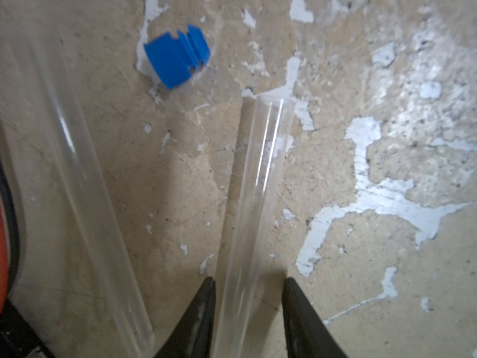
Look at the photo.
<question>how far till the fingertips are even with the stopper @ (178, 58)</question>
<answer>2.0 cm</answer>
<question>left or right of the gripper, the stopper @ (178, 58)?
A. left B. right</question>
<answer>A.</answer>
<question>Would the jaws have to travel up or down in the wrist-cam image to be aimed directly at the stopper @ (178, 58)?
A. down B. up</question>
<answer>B.</answer>
